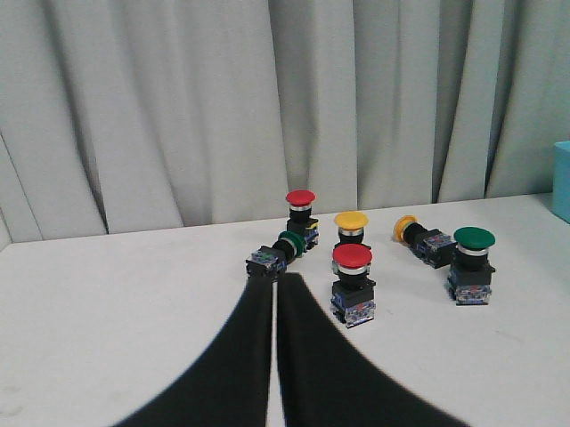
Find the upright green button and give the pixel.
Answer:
472,263
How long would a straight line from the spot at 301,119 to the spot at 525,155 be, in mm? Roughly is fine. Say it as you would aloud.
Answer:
three hundred forty-six millimetres
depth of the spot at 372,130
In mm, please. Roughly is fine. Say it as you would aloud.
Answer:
six hundred forty-three millimetres
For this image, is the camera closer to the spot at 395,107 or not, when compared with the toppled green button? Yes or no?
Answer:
no
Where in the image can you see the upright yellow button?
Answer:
349,228
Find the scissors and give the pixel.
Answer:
not in frame
